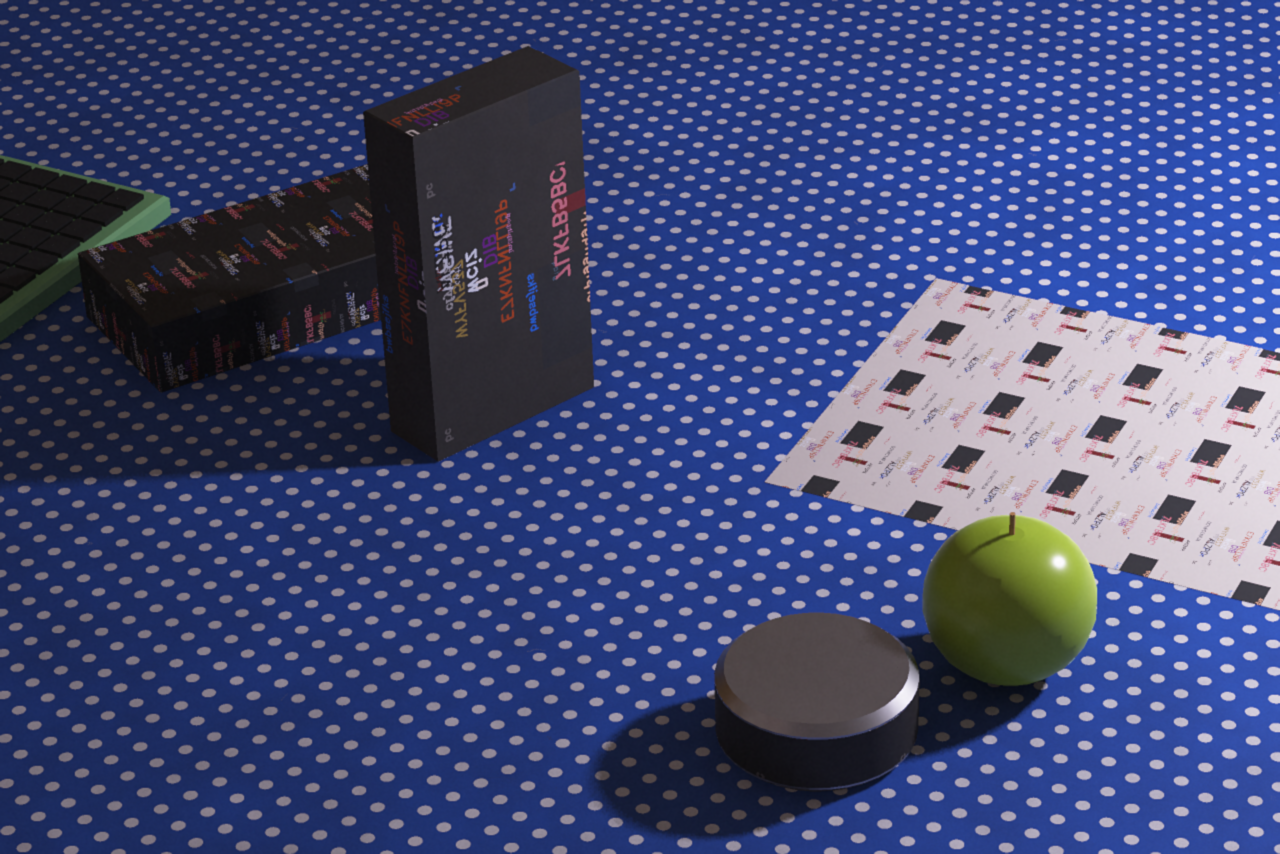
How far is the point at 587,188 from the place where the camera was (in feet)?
5.825

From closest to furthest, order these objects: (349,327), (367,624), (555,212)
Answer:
(367,624), (555,212), (349,327)

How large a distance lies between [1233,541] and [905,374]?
206 mm

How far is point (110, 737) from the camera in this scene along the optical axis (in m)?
1.374

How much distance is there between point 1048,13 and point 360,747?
2.577ft

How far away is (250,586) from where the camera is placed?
1.465 meters

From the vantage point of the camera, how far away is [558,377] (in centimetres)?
157.9

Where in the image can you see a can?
(816, 701)

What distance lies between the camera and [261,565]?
1.479 meters

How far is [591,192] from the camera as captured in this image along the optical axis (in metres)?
1.772

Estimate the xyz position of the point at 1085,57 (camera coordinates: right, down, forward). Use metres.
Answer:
(0.260, -0.216, 1.892)

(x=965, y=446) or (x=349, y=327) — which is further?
(x=349, y=327)

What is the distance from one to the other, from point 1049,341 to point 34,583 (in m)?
0.516

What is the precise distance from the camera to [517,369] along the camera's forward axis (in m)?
1.557

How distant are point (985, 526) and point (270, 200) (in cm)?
49.6

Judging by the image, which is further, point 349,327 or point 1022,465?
point 349,327

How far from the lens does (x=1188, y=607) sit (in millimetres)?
1428

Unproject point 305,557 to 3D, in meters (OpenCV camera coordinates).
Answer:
(-0.153, 0.060, 1.483)
